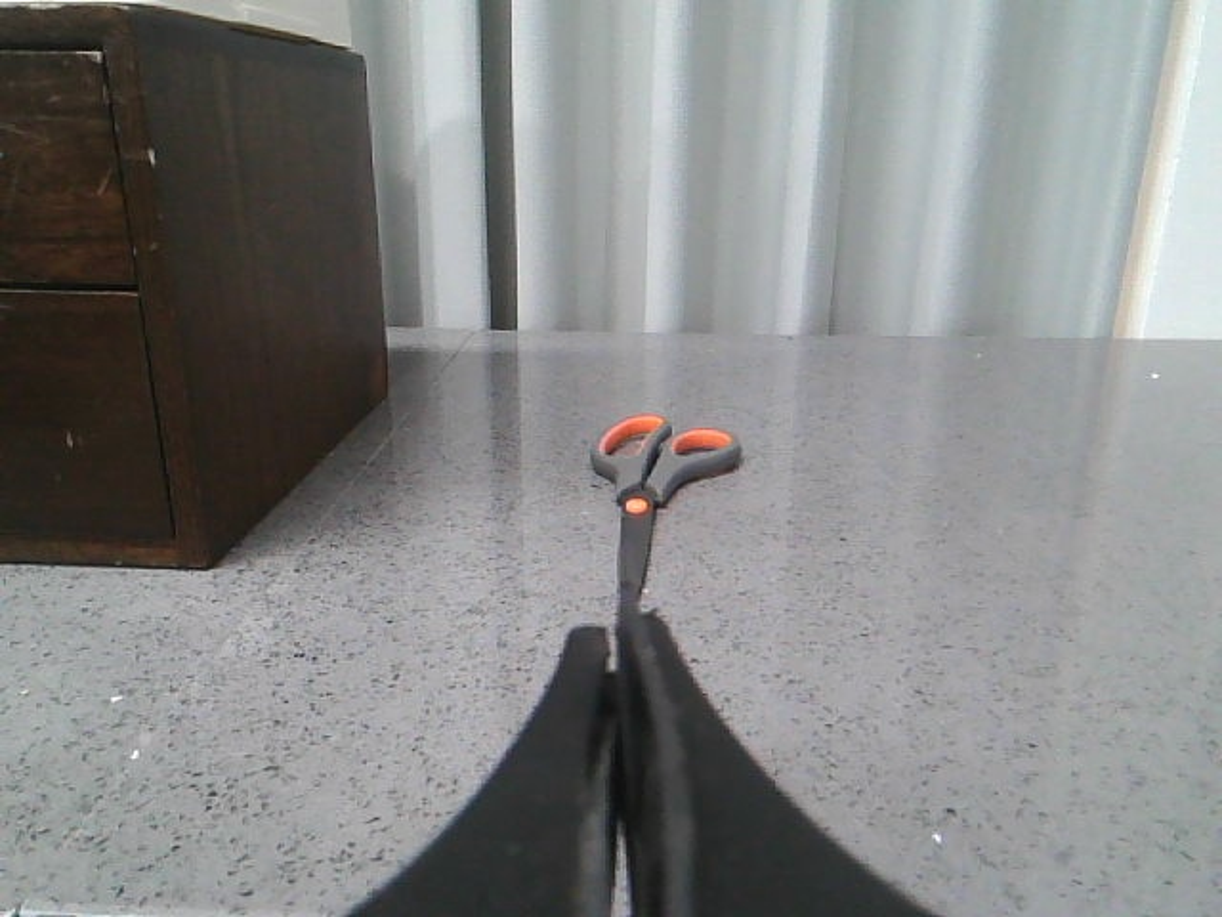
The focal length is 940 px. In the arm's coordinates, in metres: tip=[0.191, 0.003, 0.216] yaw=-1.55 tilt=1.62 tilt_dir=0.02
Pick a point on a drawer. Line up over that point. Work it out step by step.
Drawer: pixel (62, 190)
Going straight down, the gripper lands: below the picture
Error right in the picture ≈ -0.192 m
Error up in the picture ≈ 0.236 m
Picture right, in the arm's axes = (cos(yaw), sin(yaw)) = (cos(-1.55), sin(-1.55)) = (0.021, -1.000)
Picture up, in the arm's axes = (-sin(yaw), cos(yaw)) = (1.000, 0.021)
Move = error right × picture right + error up × picture up = -0.192 × (0.021, -1.000) + 0.236 × (1.000, 0.021) = (0.232, 0.197) m
New position = tip + move = (0.191, 0.003) + (0.232, 0.197) = (0.423, 0.200) m
Length of the move = √(0.232² + 0.197²) = 0.304 m
Lined up to begin with (within 0.02 m)? 0.304 ≥ 0.02, so no
